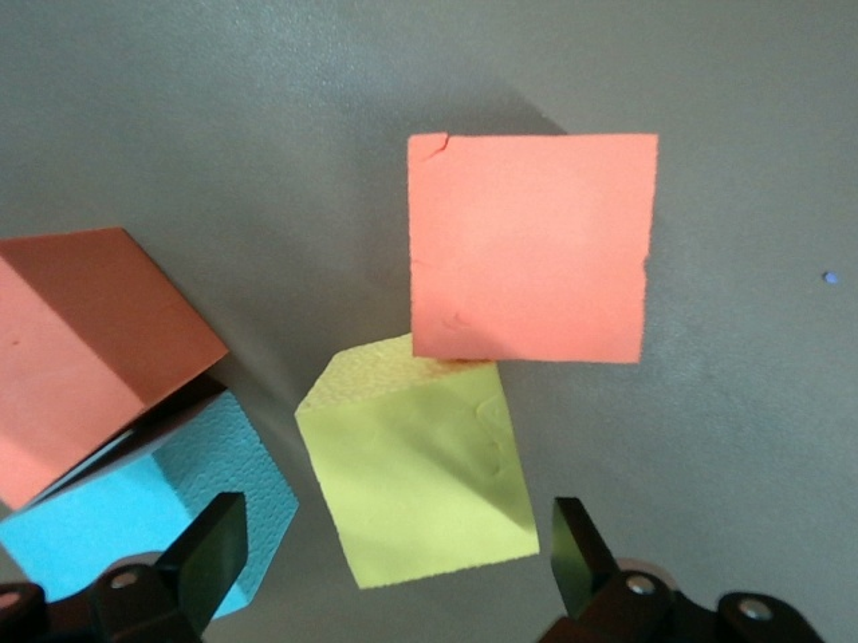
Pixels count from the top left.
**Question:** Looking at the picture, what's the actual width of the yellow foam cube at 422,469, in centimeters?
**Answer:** 5.9 centimeters

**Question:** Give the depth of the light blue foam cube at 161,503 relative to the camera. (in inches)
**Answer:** 6.2 inches

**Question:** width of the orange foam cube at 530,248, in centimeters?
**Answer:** 6.1 centimeters

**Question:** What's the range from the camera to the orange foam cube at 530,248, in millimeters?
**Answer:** 134 millimeters

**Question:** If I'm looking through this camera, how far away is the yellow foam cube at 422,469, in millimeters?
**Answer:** 151 millimeters

